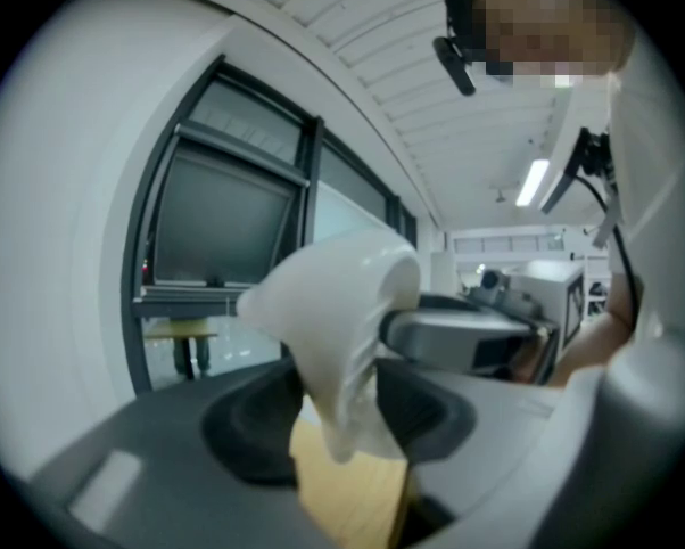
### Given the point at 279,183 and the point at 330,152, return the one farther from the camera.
the point at 330,152

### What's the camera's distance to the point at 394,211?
around 2.53 meters

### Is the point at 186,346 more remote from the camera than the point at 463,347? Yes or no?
yes

